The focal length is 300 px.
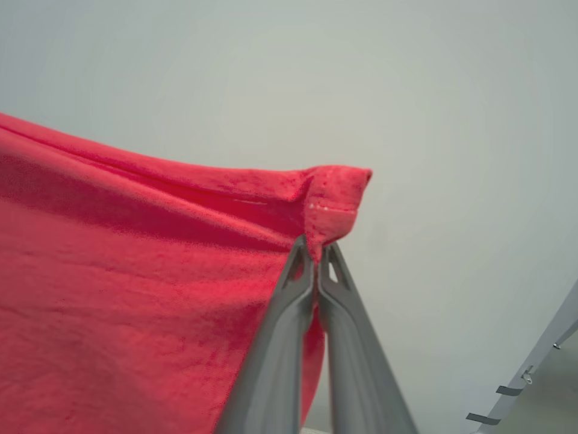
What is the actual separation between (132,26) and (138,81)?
3.10 inches

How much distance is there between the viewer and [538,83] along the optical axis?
14.23 inches

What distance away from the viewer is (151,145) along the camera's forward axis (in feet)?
1.646

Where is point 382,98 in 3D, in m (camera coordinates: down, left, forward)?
(-0.167, -0.131, 0.407)

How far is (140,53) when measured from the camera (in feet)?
1.503

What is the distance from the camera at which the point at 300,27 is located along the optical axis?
404 mm

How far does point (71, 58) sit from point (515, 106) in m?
0.676

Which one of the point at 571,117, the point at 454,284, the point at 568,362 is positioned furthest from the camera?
the point at 568,362

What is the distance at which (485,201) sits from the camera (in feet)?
1.344

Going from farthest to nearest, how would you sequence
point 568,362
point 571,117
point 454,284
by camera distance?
point 568,362 > point 454,284 > point 571,117

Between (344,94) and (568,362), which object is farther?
(568,362)

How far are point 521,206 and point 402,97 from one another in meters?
0.233

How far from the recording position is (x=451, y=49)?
37.3 centimetres

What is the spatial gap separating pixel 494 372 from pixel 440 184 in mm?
385

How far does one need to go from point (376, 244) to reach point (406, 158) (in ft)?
0.467

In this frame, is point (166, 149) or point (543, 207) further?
point (166, 149)

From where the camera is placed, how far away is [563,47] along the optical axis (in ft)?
1.137

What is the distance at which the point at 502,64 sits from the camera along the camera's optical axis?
0.365 meters

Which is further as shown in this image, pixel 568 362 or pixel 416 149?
pixel 568 362

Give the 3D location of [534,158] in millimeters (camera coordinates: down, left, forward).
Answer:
(-81, -340, 383)

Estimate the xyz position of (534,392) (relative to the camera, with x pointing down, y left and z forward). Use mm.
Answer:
(696, -971, 1078)

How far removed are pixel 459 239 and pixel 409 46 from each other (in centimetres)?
28.7

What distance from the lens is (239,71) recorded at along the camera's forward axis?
43.7cm
